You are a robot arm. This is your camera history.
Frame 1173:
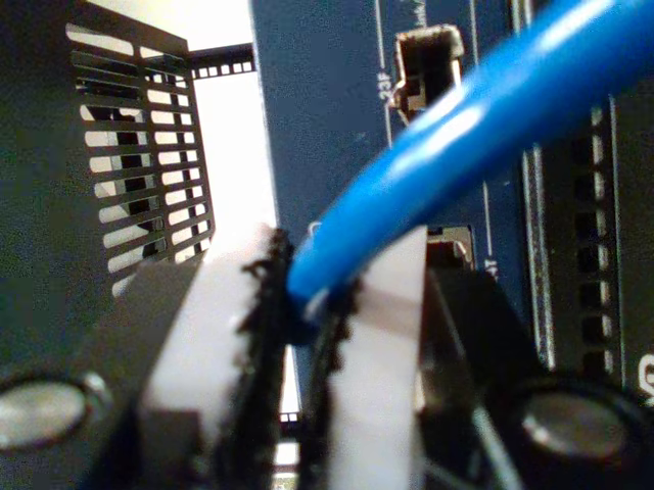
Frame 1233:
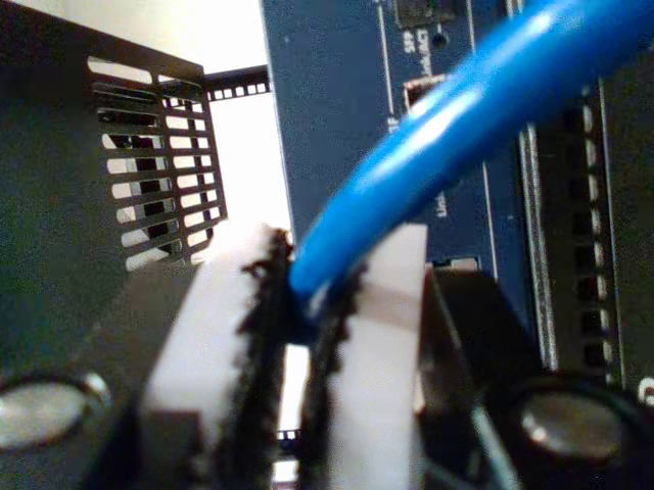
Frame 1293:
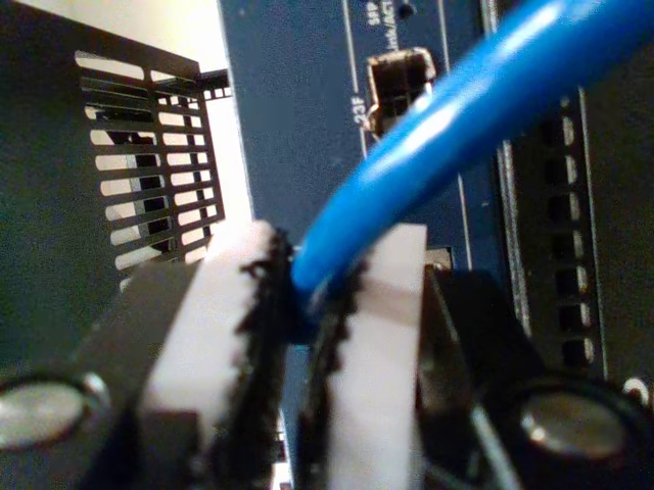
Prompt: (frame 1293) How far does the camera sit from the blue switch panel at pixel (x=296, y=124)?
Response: Maybe 11.5 centimetres.

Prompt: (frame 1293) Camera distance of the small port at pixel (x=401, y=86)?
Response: Estimated at 11.1 centimetres.

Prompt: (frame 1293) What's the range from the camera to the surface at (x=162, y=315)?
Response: I'd estimate 7.7 centimetres.

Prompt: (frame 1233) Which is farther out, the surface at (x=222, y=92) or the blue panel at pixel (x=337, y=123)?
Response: It's the surface at (x=222, y=92).

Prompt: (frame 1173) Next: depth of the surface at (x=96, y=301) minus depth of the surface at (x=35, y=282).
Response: Depth difference is 4.9 centimetres.

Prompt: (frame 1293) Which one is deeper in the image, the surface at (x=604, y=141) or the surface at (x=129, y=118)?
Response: The surface at (x=129, y=118) is more distant.

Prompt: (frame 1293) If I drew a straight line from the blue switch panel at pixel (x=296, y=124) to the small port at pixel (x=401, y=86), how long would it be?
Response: Around 2.0 centimetres, point to point.

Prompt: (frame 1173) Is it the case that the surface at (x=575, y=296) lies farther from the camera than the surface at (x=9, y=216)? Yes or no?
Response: No

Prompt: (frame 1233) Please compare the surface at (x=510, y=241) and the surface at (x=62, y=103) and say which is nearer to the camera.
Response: It's the surface at (x=510, y=241).

